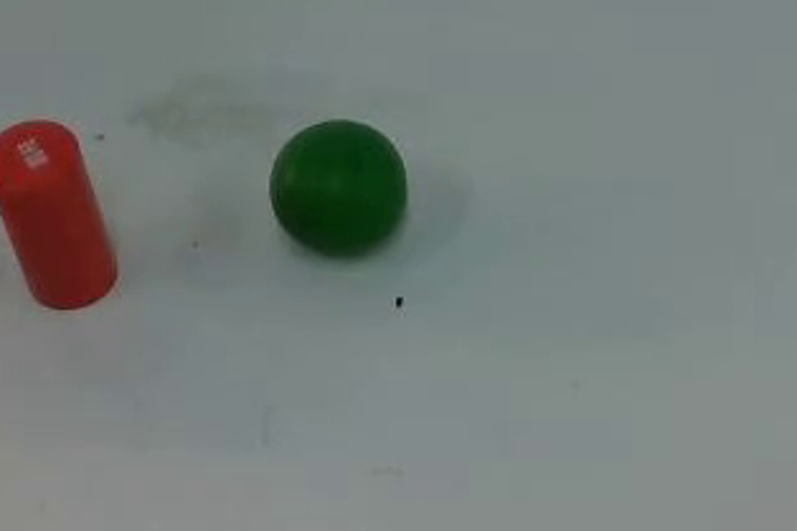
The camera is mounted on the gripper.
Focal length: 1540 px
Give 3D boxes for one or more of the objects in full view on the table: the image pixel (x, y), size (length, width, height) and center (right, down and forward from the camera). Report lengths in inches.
green ball: [338, 186], [1.7, 1.2, 1.5], [-0.7, -0.8, 19.7] in

